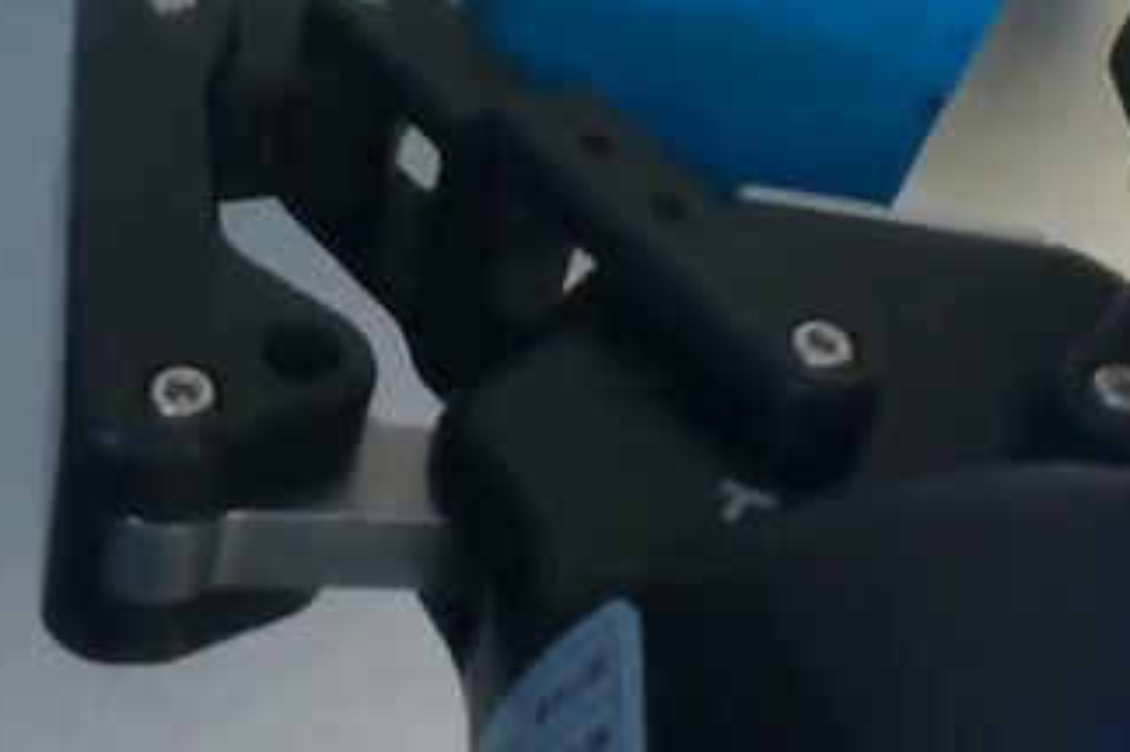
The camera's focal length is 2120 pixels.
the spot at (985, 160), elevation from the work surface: 0 centimetres
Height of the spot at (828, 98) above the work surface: 5 centimetres
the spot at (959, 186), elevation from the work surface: 0 centimetres
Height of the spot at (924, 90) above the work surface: 5 centimetres
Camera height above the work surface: 22 centimetres
